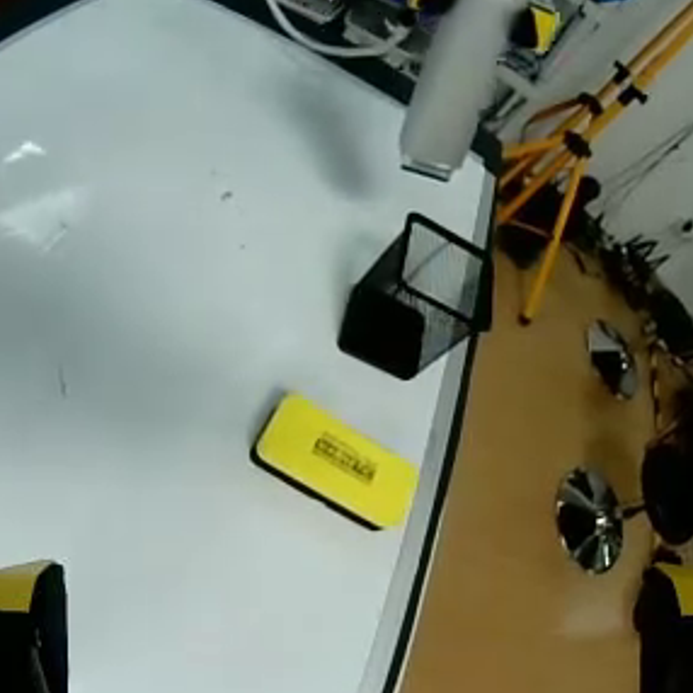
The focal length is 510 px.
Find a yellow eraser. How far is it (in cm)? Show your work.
Location: (306, 449)
Edge pixels: (267, 423), (408, 507)
Apparent size = sqrt((408 - 267)^2 + (507 - 423)^2) = 164 px
True size: about 11.4 cm
Distance from the camera = focal length * true size / apparent size = 510 * 11.4 / 164 = 35.5 cm
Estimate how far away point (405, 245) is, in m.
0.342
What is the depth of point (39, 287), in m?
0.308
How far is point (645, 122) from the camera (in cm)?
198.1
